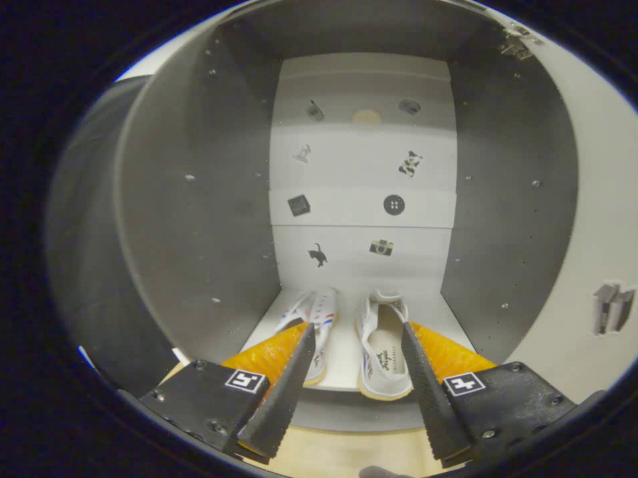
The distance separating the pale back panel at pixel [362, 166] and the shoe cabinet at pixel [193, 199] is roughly 276 mm.
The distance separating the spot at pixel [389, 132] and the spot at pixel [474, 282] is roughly 325 mm.
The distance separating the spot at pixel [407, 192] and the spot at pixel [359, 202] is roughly 87 mm.
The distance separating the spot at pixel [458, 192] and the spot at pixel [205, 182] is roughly 394 mm.
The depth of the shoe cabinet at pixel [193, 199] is 201 mm.
